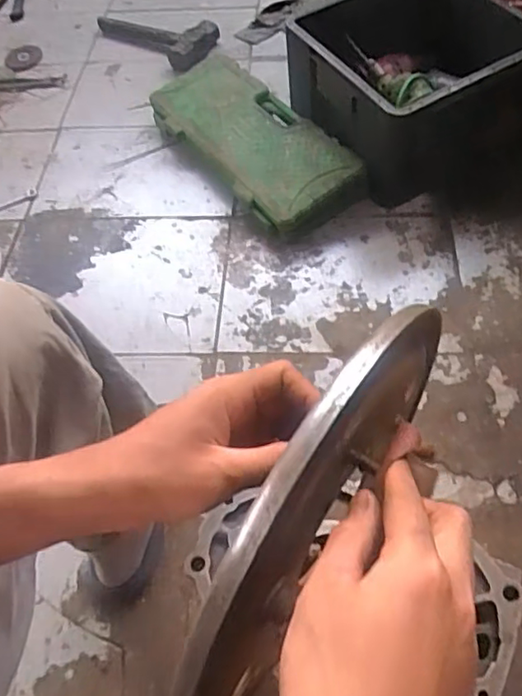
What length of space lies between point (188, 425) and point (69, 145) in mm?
1091

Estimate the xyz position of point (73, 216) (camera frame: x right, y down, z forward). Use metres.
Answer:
(-0.353, -0.253, 1.141)

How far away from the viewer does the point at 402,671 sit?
214 millimetres

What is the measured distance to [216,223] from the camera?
1.112 meters

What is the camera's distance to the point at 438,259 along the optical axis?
1021 millimetres

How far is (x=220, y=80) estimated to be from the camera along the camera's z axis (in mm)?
1174

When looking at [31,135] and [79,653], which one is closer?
[79,653]

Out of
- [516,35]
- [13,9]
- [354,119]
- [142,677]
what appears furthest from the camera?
[13,9]

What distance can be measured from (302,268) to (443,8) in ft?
1.964

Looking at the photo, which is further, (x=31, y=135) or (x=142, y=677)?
(x=31, y=135)

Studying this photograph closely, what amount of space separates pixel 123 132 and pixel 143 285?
39.7 centimetres

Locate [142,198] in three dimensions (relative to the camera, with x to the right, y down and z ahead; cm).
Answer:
(-22.7, -29.3, 115.3)

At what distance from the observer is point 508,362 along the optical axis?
90.9 cm

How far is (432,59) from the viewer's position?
1170 millimetres

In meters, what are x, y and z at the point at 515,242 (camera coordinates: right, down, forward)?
(0.452, -0.189, 1.026)

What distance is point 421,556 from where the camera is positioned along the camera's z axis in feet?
0.774

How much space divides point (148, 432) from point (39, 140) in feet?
3.685

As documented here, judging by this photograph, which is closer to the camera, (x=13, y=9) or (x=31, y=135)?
(x=31, y=135)

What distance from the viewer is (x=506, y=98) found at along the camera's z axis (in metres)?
0.988

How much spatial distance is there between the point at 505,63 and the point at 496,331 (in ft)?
1.461

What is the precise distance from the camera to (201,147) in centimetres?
115.5

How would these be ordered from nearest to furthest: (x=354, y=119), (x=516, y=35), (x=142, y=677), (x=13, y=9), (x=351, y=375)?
1. (x=351, y=375)
2. (x=142, y=677)
3. (x=354, y=119)
4. (x=516, y=35)
5. (x=13, y=9)

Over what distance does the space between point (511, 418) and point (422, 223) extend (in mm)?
406
